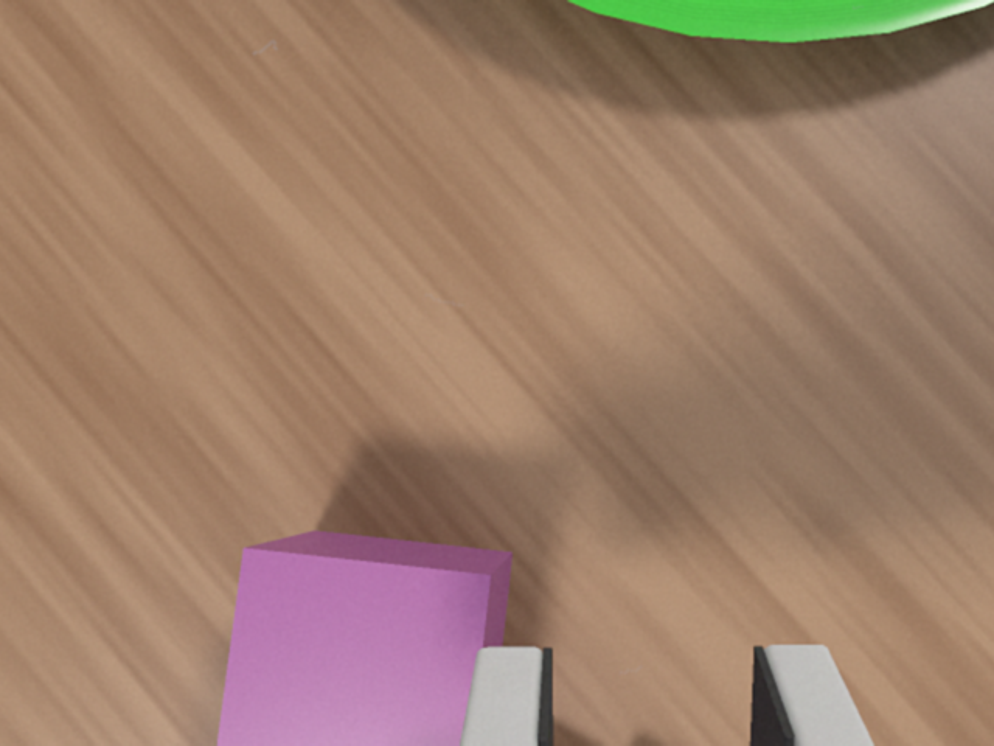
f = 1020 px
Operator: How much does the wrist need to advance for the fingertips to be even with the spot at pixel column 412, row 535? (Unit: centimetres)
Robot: Around 6.9 centimetres.
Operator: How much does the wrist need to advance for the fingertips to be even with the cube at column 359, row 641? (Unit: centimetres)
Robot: Around 2.6 centimetres.
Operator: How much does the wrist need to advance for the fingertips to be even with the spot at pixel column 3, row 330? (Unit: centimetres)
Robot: Around 8.5 centimetres.
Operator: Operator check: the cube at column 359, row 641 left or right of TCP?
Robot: Left.
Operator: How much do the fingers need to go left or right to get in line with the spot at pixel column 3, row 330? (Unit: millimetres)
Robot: Left: 128 millimetres.
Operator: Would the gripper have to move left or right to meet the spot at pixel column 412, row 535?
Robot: Left.
